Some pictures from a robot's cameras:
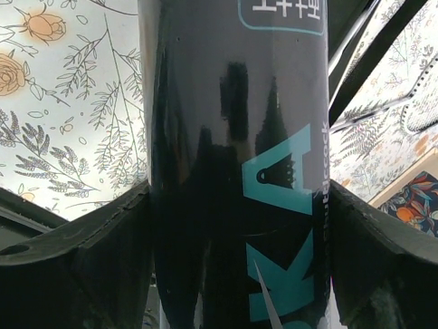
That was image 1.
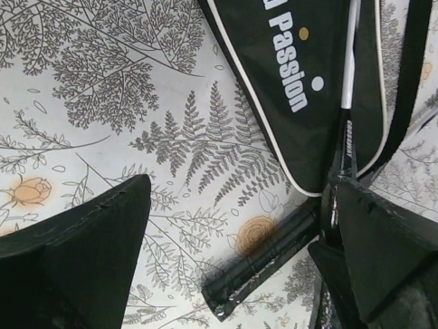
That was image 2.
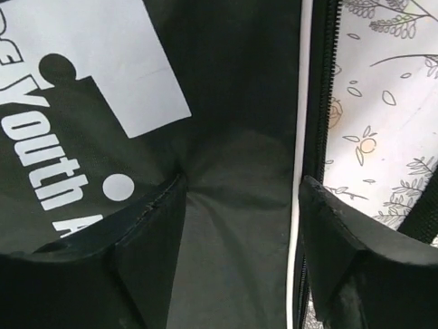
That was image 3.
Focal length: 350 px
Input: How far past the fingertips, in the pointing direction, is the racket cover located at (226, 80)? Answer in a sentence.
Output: Ignoring sideways offset, the racket cover located at (226, 80) is ahead of the fingertips along the gripper's axis by 1.6 centimeters.
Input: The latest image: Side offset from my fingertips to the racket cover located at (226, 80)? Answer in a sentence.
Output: The TCP must translate sideways to align with the racket cover located at (226, 80), by 0.5 centimeters left.
